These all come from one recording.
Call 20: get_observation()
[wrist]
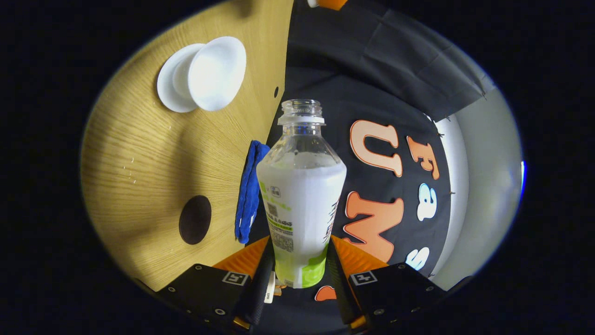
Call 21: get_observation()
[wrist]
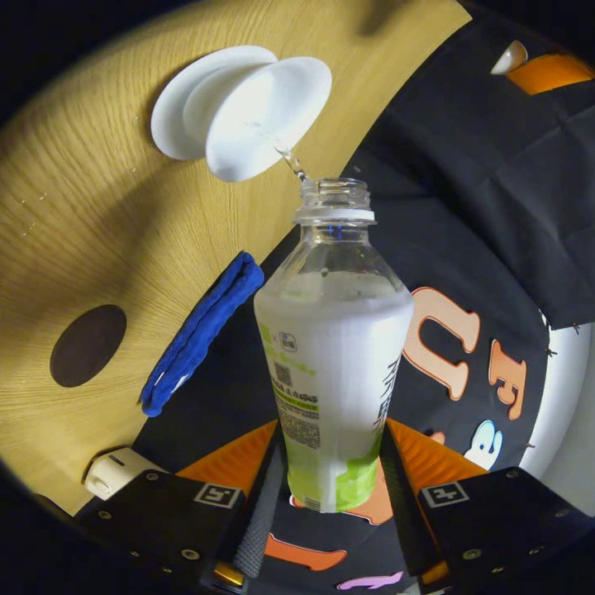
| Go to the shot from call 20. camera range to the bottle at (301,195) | 3 inches |
